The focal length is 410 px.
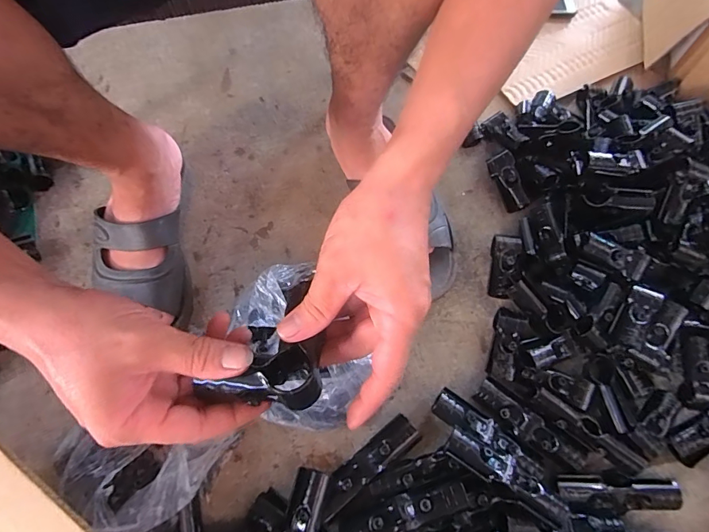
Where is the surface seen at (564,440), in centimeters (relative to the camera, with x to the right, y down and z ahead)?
(23.5, 19.4, 44.5)

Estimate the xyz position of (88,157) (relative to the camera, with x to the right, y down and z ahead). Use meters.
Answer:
(-0.250, -0.102, 0.399)

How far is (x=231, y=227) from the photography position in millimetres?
562

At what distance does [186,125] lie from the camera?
0.626 m

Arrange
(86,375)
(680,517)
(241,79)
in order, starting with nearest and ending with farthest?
(86,375) → (680,517) → (241,79)

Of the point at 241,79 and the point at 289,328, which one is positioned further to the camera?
the point at 241,79

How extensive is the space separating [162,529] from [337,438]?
7.78 inches

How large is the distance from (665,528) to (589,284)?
0.279 m

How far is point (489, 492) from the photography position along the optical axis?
42.0 centimetres

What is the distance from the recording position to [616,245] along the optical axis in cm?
47.7

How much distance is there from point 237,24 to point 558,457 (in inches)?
31.02

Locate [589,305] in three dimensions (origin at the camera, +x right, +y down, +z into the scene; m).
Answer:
(0.289, 0.048, 0.488)

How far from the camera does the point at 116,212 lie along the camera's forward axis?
0.495 metres

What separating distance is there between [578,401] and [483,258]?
0.667 ft

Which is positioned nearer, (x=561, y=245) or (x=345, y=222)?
(x=345, y=222)

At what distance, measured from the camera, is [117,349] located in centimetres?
23.9

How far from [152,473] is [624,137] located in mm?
694

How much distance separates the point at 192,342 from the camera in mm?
261

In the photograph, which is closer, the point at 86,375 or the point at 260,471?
the point at 86,375

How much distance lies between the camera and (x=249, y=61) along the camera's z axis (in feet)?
2.208

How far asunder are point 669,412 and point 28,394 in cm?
73.3

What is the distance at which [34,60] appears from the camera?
286 mm

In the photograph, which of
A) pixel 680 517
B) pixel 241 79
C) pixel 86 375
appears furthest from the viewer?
pixel 241 79
